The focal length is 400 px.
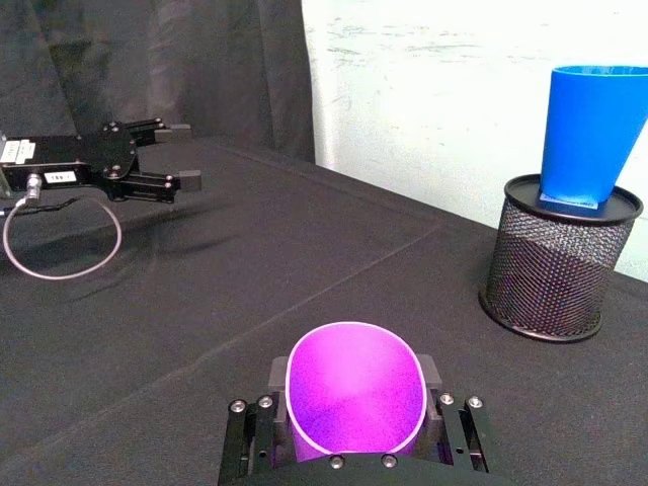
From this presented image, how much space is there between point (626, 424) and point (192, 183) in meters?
0.350

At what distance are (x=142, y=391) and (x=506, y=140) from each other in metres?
0.653

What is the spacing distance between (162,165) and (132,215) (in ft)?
0.664

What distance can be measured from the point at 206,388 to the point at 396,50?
0.751m

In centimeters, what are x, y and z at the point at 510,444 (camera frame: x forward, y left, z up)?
(21.8, -10.4, -11.1)

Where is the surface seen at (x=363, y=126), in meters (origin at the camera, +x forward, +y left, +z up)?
(0.938, -0.096, 0.277)

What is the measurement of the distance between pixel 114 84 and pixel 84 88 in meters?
0.053

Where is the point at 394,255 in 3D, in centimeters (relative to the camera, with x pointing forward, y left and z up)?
(40.0, -7.1, -1.2)

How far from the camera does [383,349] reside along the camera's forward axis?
0.162m

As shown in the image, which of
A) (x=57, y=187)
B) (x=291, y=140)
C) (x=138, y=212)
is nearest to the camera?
(x=57, y=187)

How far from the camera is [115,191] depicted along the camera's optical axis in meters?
0.331

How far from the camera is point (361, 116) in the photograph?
3.054 feet

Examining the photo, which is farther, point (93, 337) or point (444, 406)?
point (93, 337)

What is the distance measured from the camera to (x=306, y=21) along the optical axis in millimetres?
975

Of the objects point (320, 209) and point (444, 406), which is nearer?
point (444, 406)

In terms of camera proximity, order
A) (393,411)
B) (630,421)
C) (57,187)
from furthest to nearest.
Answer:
(57,187) → (630,421) → (393,411)

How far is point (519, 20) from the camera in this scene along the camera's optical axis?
593mm

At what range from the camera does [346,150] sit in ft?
3.333

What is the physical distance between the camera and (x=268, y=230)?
0.459m

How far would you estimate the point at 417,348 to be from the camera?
28.7 cm

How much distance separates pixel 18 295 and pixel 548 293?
1.443ft

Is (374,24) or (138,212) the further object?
(374,24)

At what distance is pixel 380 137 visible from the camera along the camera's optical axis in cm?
90.8
